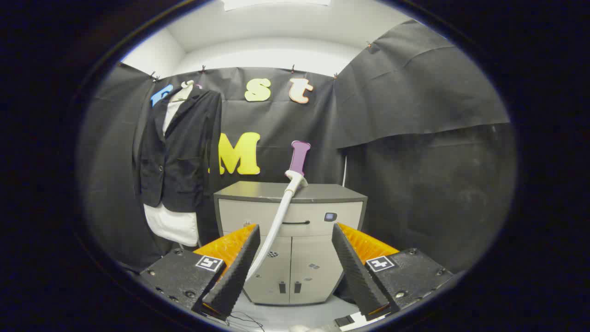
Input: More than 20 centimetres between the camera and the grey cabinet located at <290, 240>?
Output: yes
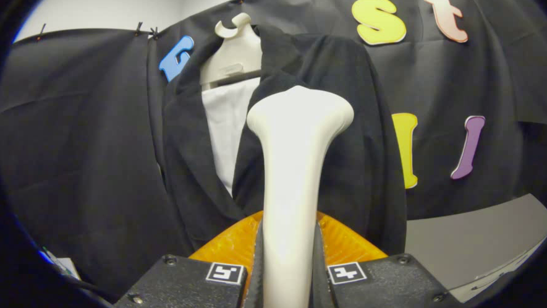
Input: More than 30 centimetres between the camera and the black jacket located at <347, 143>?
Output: no
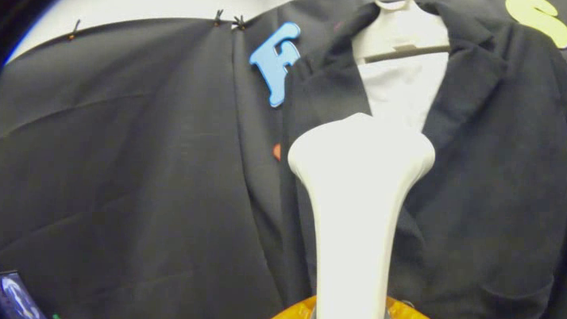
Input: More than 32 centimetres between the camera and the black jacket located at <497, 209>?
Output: no
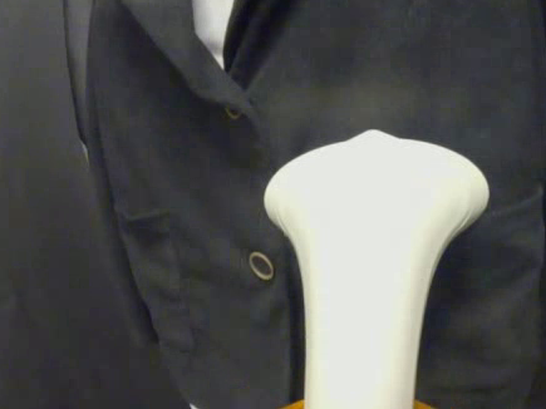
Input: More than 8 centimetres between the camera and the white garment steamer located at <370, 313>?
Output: yes
